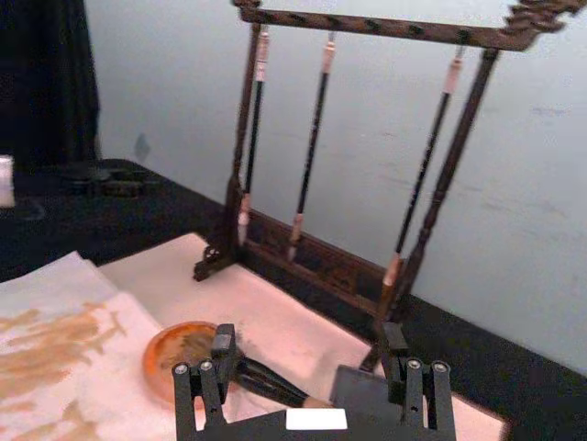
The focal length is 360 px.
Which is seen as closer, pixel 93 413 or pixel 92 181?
pixel 93 413

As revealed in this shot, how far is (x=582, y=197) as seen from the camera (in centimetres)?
40.1

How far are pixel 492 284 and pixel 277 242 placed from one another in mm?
294

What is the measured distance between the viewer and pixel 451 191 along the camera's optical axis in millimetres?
483

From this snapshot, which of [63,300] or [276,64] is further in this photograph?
[276,64]

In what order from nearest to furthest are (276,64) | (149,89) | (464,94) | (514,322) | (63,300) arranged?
(63,300) < (464,94) < (514,322) < (276,64) < (149,89)

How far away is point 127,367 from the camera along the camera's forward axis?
350mm

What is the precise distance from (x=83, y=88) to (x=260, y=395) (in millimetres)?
929

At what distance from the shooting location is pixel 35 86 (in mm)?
859

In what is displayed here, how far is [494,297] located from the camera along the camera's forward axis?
0.48 m

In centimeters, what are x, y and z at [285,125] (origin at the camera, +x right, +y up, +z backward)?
(-1.0, 16.3, -61.6)

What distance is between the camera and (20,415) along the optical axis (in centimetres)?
29.5

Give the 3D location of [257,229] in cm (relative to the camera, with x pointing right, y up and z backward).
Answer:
(-4.5, -1.1, -48.2)

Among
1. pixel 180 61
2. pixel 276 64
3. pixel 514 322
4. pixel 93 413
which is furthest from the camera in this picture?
pixel 180 61

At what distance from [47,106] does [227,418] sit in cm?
92.5

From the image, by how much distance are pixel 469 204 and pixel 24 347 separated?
53.2 cm

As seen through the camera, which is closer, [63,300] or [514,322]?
[63,300]

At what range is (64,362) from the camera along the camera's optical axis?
1.126ft

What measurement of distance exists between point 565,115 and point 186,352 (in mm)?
478

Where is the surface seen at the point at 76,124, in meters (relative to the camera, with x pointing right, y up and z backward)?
(-0.564, 0.253, -0.941)

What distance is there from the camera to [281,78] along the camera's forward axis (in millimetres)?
596

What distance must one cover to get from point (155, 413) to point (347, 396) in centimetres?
16.8

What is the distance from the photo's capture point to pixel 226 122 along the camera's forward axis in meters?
0.70
